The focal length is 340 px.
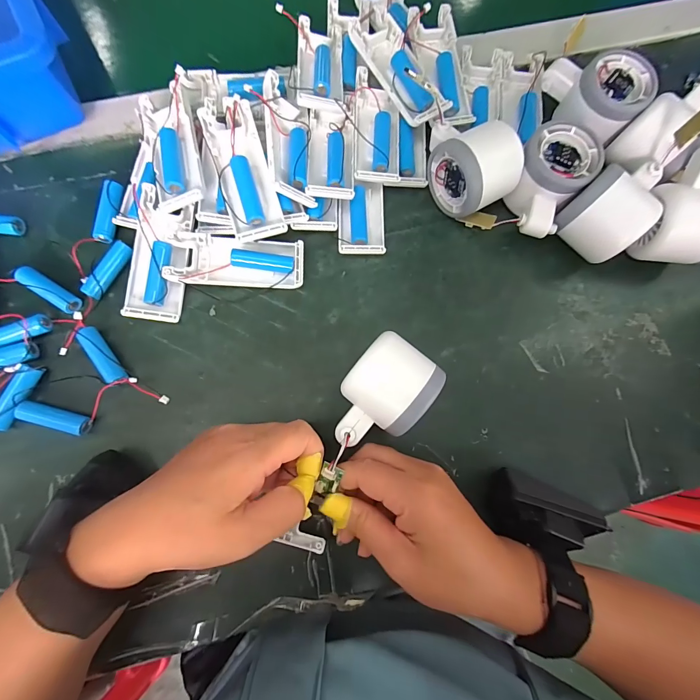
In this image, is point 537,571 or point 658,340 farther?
point 658,340

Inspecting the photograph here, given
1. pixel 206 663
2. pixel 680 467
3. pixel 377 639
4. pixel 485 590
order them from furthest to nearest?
pixel 206 663
pixel 680 467
pixel 377 639
pixel 485 590

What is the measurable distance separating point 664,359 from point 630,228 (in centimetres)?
11.5

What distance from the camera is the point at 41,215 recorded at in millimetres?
287

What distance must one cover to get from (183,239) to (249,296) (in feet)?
0.218

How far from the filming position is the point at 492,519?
0.257 m

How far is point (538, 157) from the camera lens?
0.265 meters

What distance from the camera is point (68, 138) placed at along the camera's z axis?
297 mm

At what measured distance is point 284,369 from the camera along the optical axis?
0.917 ft

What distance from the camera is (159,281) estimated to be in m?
0.265

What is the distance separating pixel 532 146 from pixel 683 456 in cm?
27.6

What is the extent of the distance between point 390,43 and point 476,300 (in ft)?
0.772

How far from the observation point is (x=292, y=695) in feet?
0.702

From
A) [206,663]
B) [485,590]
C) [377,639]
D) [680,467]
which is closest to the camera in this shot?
[485,590]

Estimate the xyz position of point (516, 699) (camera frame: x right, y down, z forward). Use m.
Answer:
(0.102, 0.214, 0.210)

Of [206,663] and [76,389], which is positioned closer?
[76,389]

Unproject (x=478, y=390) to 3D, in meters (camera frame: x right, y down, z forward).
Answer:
(0.105, 0.033, 0.284)

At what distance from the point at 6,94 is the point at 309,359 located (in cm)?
28.7

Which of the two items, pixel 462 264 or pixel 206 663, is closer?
pixel 462 264

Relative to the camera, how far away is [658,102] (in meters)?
0.275

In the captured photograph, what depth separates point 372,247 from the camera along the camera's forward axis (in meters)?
0.290

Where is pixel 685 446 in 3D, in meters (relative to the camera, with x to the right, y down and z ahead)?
(0.275, 0.079, 0.283)

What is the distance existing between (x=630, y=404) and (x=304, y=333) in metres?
0.274
